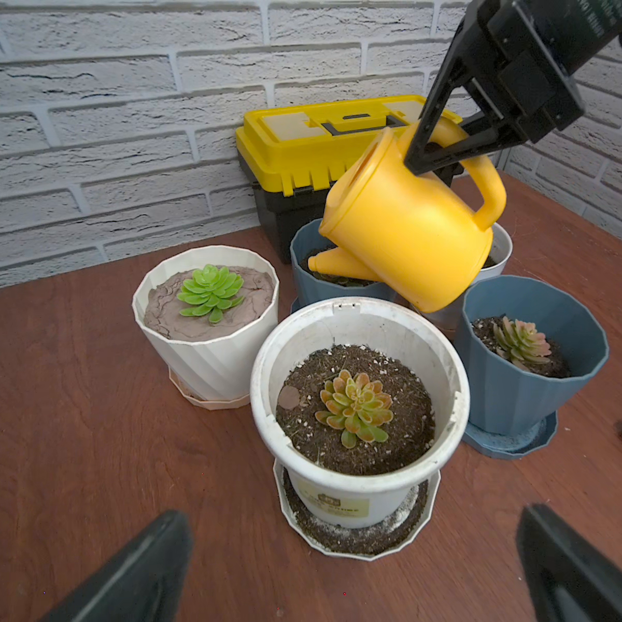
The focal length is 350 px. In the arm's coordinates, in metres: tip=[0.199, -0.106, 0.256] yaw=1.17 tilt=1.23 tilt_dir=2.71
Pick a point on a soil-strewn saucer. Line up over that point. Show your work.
Soil-strewn saucer: at (351, 542)
Going straight down, the gripper lands: below the picture
Gap right in the picture ≈ 0.014 m
Gap up in the picture ≈ 0.052 m
Picture right, in the arm's axes = (cos(yaw), sin(yaw)) = (cos(1.17), sin(1.17)) = (0.390, 0.921)
Picture up, in the arm's axes = (-sin(yaw), cos(yaw)) = (-0.921, 0.390)
Move = gap right × picture right + gap up × picture up = 0.014 × (0.390, 0.921) + 0.052 × (-0.921, 0.390) = (-0.042, 0.033) m
Goal = tip + move = (0.199, -0.106) + (-0.042, 0.033) = (0.157, -0.073) m
Length of the move = √((-0.042)² + 0.033²) = 0.053 m
Already lined up (within 0.02 m)? 0.053 ≥ 0.02, so no
